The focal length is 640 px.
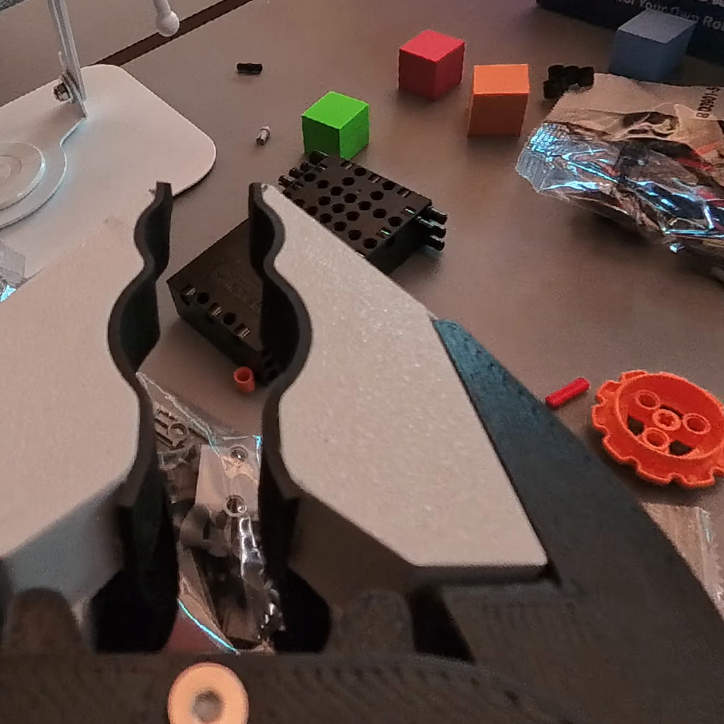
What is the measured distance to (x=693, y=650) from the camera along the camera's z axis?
0.069 m

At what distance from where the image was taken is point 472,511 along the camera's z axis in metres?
0.076

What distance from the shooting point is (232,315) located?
24.8 cm

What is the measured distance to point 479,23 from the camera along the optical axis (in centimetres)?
39.9

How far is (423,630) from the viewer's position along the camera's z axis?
0.070 meters

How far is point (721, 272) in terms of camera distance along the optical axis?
0.283 metres

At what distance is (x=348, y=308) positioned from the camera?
0.323 ft

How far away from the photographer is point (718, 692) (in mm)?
67
